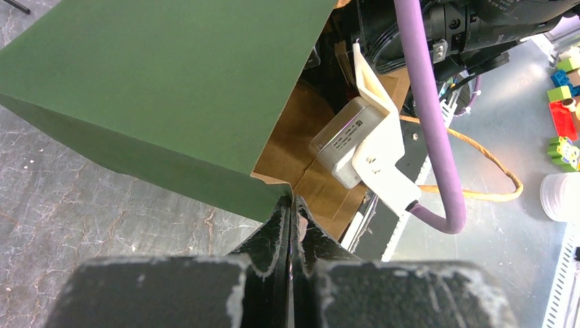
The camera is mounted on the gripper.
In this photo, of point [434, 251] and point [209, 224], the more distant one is point [434, 251].
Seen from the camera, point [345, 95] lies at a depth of 223 mm.
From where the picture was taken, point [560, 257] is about 554 mm away.
